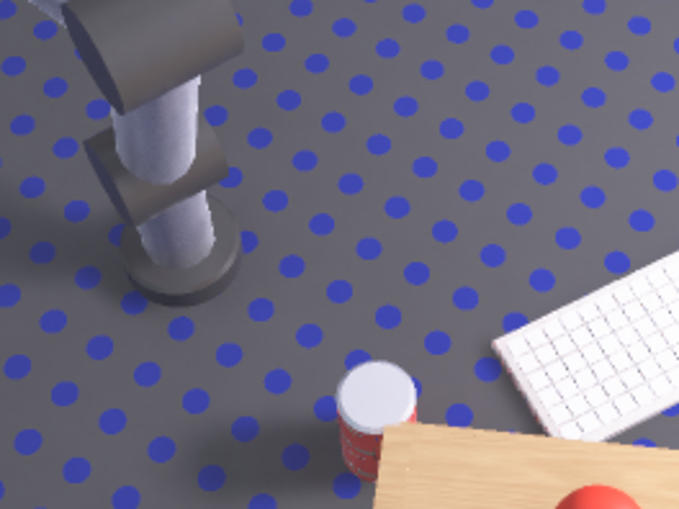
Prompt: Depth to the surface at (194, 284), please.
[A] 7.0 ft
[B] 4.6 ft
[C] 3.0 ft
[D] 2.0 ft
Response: [B] 4.6 ft

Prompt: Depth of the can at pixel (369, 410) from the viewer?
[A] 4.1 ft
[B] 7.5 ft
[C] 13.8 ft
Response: [A] 4.1 ft

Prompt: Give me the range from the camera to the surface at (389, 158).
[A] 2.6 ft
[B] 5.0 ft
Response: [B] 5.0 ft

